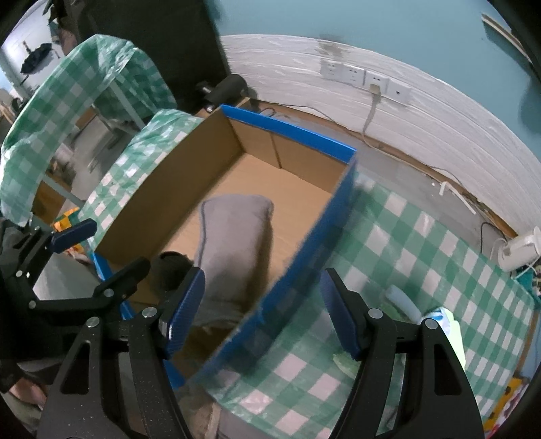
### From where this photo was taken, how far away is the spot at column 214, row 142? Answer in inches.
Close to 12.8 inches.

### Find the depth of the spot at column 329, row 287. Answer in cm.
Maybe 10.0 centimetres.

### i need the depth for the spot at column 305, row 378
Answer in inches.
Depth: 8.3 inches.

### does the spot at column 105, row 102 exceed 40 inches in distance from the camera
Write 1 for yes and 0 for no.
0

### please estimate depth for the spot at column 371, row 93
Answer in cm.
About 58.4 centimetres from the camera.

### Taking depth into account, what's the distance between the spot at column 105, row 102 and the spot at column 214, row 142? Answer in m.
Just about 0.657 metres.

